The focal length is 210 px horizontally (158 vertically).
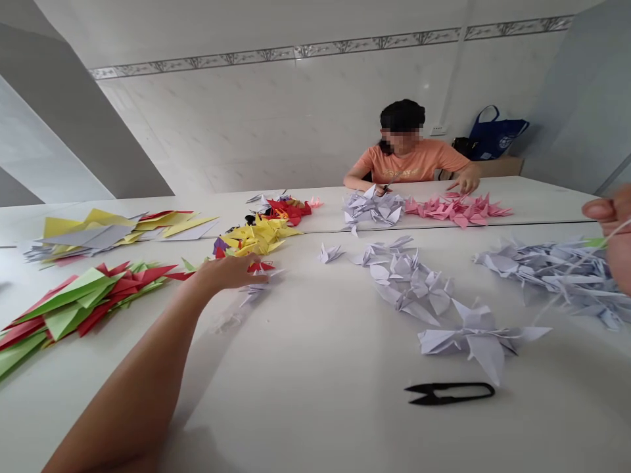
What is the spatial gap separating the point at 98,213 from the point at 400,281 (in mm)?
1173

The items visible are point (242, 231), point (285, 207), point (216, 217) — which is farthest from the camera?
point (216, 217)

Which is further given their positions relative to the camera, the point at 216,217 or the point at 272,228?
the point at 216,217

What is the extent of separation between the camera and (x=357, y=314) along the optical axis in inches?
14.21

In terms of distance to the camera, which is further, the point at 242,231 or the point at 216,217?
the point at 216,217

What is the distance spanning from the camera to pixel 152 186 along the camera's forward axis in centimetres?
174.7

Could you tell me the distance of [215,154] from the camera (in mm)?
2050

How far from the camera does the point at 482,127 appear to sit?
1.575 meters

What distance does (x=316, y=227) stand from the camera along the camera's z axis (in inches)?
27.48

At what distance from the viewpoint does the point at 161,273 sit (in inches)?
20.52

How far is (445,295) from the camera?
0.363m

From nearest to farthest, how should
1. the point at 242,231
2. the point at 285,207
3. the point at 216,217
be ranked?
the point at 242,231
the point at 285,207
the point at 216,217

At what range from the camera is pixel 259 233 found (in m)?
0.642

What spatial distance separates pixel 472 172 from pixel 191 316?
1107 millimetres

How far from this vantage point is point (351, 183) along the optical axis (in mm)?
1116

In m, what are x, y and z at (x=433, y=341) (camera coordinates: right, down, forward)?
(0.168, 0.199, 0.287)

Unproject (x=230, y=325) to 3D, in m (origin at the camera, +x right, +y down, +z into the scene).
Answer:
(-0.149, 0.210, 0.376)

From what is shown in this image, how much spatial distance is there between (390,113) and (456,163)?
0.460 m

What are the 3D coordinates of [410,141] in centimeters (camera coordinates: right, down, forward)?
(44.5, -59.5, 95.5)

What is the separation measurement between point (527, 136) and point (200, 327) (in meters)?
2.426

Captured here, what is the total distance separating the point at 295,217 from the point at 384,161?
76.5 centimetres

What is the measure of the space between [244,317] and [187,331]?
0.135 metres
